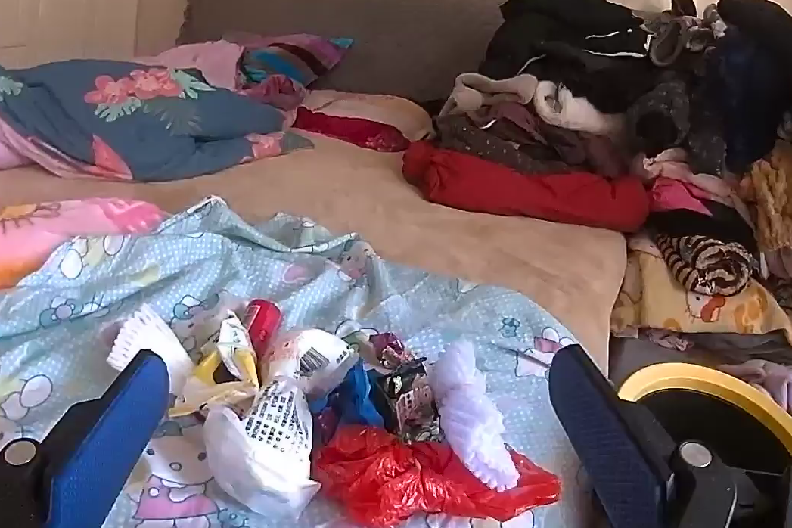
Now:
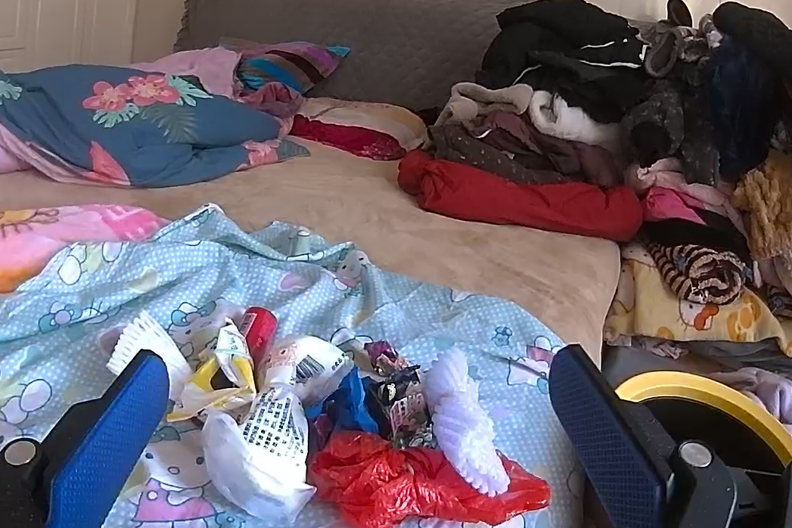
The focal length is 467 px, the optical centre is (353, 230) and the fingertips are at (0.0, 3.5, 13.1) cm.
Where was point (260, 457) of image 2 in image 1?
[262, 452]
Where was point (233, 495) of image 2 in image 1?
[236, 491]
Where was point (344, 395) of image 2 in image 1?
[349, 388]
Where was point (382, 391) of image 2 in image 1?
[388, 384]
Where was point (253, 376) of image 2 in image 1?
[256, 369]
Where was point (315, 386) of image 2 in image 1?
[319, 380]
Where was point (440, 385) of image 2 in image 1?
[447, 377]
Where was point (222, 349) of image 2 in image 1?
[225, 343]
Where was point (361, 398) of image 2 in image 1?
[367, 391]
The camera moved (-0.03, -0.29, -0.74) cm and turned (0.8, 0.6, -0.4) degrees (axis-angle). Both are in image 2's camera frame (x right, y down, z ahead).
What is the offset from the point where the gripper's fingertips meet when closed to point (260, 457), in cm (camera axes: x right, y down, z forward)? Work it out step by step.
Same point in image 1: (262, 452)
Lens distortion: too large to triangulate
Estimated depth ≈ 25.1 cm
Right of the camera ≈ -5.6 cm
Down from the camera ≈ 13.6 cm
From the fingertips = (right, down, depth) - fingertips = (-5.6, 13.6, 25.1) - (0.0, 3.5, 13.1) = (-5.6, 10.1, 12.0) cm
Would the fingertips close on that exact spot? no
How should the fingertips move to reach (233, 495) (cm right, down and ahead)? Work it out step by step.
Same point in image 1: (236, 491)
Lens distortion: too large to triangulate
Estimated depth ≈ 25.4 cm
Right of the camera ≈ -7.6 cm
Down from the camera ≈ 16.8 cm
From the fingertips = (right, down, depth) - fingertips = (-7.6, 16.8, 25.4) - (0.0, 3.5, 13.1) = (-7.6, 13.3, 12.3) cm
Would the fingertips close on that exact spot? no
